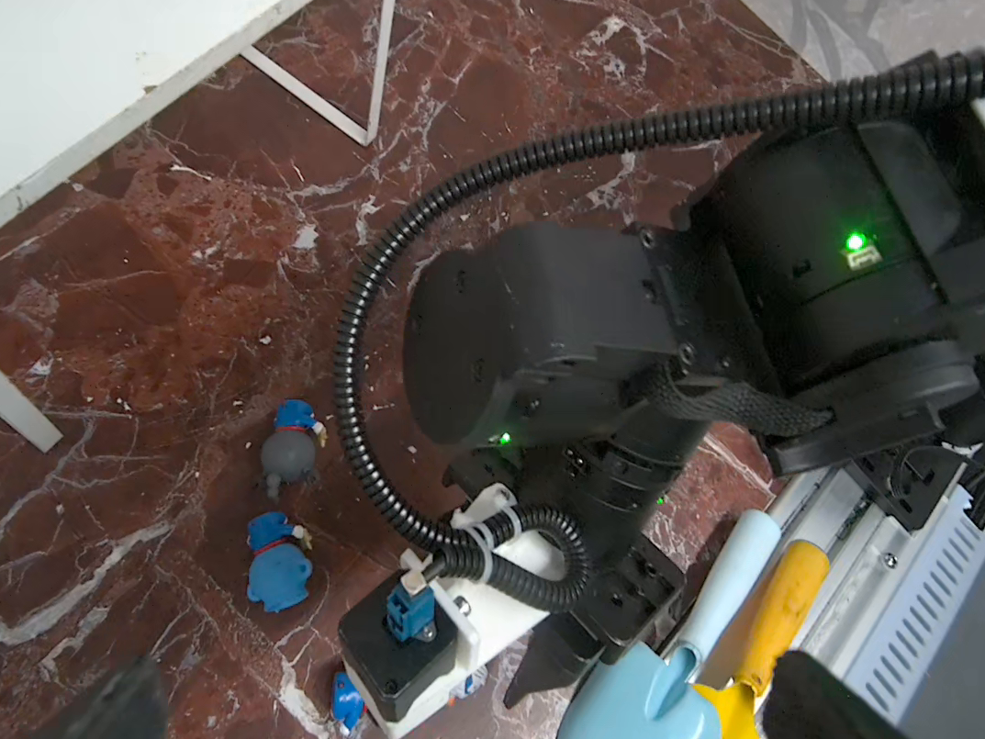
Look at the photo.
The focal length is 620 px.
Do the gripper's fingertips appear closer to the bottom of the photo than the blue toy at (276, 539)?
yes

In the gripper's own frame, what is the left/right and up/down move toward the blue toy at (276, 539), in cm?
9.8 left; 15.1 down

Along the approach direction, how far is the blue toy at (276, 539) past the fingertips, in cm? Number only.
19.0

